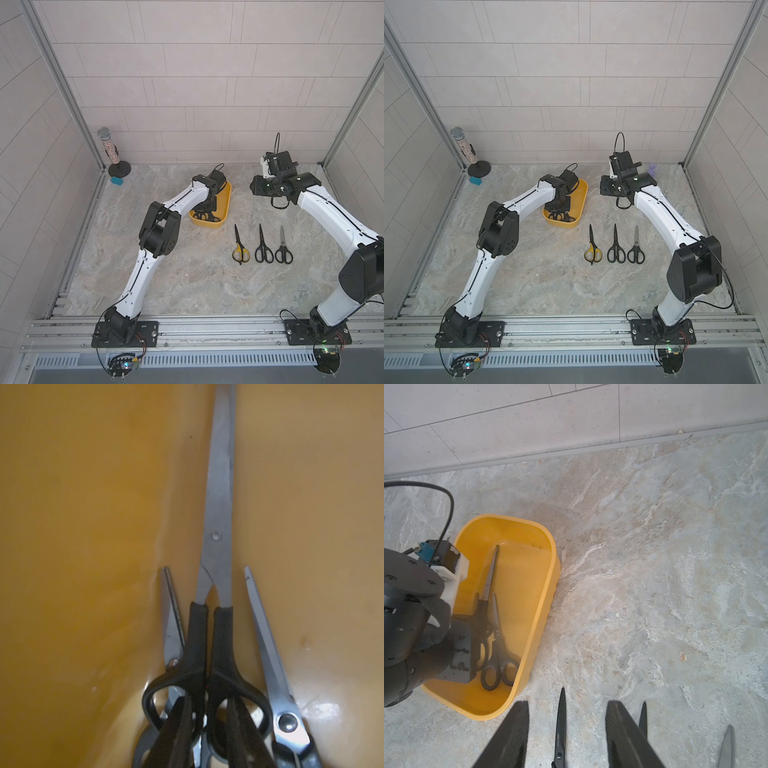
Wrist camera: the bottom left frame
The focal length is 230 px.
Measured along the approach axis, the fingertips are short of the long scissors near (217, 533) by 0.024 m.
